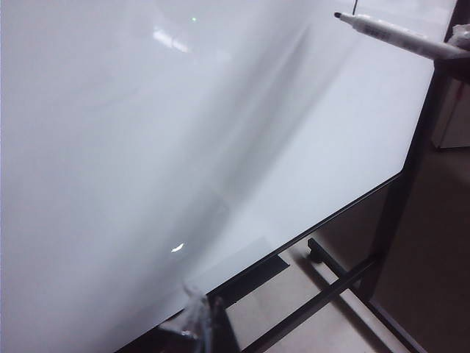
Operator: How far forward, along the gripper's axis, is the whiteboard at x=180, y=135 from the tips of the jaws? Round it.
Robot: roughly 25 centimeters
Operator: Determine whether the white pen is within 20 centimeters of the end-effector fingertips.
Robot: no
Operator: Is the pointing axis of your fingers within 4.7 centimeters of the whiteboard?
Robot: no
